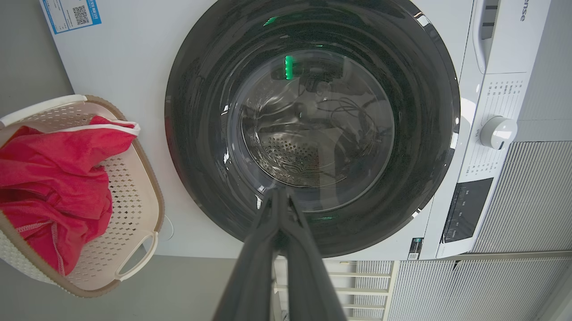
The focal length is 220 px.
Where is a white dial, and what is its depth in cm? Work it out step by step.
Location: (499, 128)
Edge pixels: (493, 148), (503, 117)
Size in pixels = √((503 - 493)² + (148 - 117)²) = 33 px
Actual size ≈ 5.0 cm
Distance = focal length · actual size / size in pixels = 220 · 5.0 / 33 = 33.3 cm
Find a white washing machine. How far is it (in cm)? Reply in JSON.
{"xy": [334, 99], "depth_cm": 35.0}
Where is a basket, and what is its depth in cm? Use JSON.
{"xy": [66, 112], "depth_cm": 29.8}
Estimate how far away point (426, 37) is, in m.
0.27
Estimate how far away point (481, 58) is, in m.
0.29
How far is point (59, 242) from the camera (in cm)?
27.8
